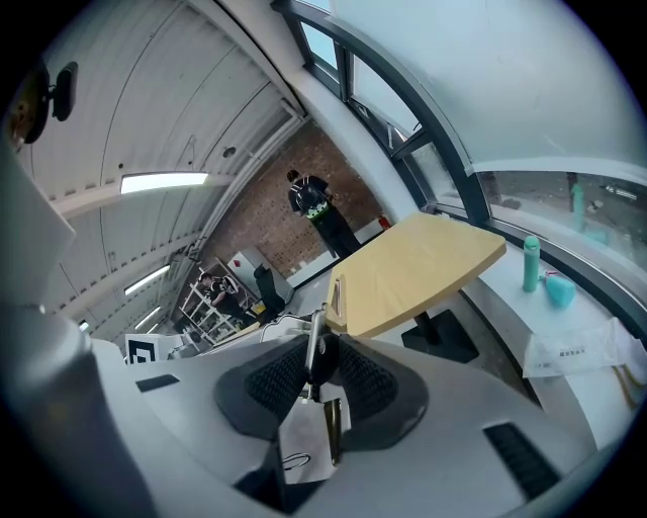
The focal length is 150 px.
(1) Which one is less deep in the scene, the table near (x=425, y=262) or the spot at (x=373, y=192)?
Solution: Going with the table near (x=425, y=262).
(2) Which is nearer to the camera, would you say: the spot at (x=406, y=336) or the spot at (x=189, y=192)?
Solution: The spot at (x=406, y=336), I think.
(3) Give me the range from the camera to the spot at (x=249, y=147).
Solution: It's roughly 2.37 m from the lens.
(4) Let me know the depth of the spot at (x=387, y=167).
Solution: Around 1.49 m.
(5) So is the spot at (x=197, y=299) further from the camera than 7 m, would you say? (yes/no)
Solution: No.
